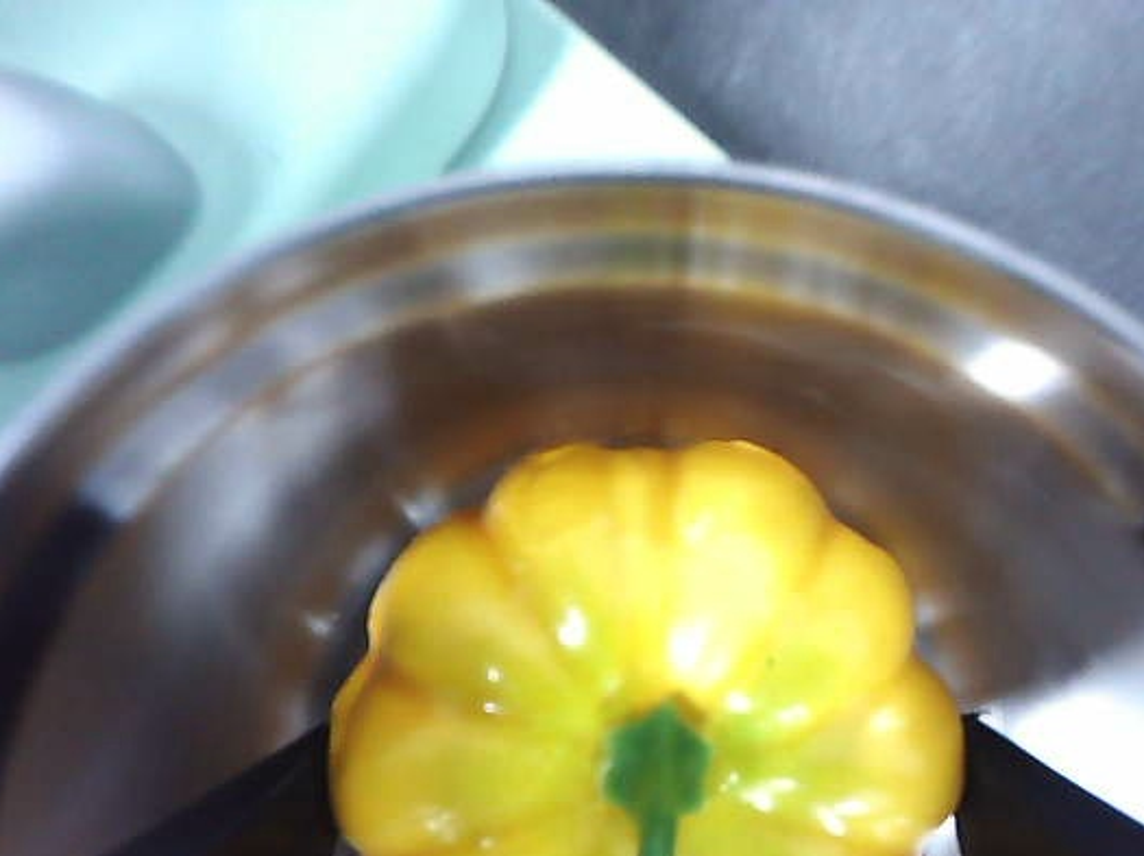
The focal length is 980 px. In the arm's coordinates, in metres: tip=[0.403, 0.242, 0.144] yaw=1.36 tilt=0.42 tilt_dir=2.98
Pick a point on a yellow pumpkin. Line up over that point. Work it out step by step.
Yellow pumpkin: at (648, 722)
Going straight down, the gripper lands at: (650, 755)
Offset right in the picture ≈ -0.001 m
Offset up in the picture ≈ 0.009 m
Picture right, in the arm's axes = (cos(yaw), sin(yaw)) = (cos(1.36), sin(1.36)) = (0.209, 0.978)
Picture up, in the arm's axes = (-sin(yaw), cos(yaw)) = (-0.978, 0.209)
Move = offset right × picture right + offset up × picture up = -0.001 × (0.209, 0.978) + 0.009 × (-0.978, 0.209) = (-0.009, 0.001) m
Goal = tip + move = (0.403, 0.242) + (-0.009, 0.001) = (0.394, 0.243) m
Distance to move = √((-0.009)² + 0.001²) = 0.009 m
Already lined up (within 0.02 m)? 0.009 < 0.02, so yes
